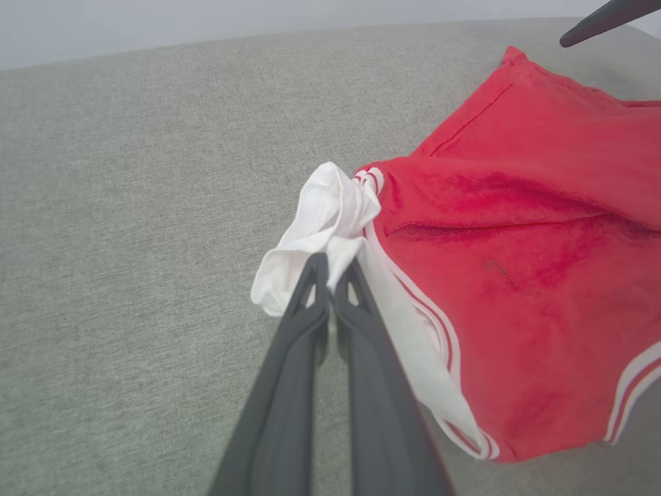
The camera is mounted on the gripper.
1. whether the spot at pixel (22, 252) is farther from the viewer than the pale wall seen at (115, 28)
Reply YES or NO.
NO.
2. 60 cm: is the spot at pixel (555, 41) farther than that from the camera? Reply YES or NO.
NO.
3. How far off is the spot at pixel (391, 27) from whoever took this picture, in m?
Seen from the camera, the spot at pixel (391, 27) lies at a depth of 0.383 m.
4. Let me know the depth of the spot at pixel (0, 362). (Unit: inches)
The estimated depth of the spot at pixel (0, 362) from the camera is 6.4 in.
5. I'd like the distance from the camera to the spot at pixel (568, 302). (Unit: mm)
From the viewpoint of this photo, the spot at pixel (568, 302) is 188 mm away.
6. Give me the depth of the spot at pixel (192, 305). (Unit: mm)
From where the picture was taken, the spot at pixel (192, 305) is about 181 mm away.
